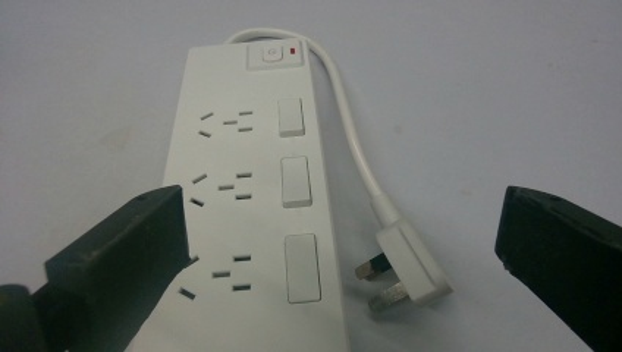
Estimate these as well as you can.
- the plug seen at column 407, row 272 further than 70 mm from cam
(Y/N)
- Y
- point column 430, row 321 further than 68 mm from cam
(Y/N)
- Y
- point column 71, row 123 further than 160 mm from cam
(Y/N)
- Y
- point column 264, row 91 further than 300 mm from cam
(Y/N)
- N
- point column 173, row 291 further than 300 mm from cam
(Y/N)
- N
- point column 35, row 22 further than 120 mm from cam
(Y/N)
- Y
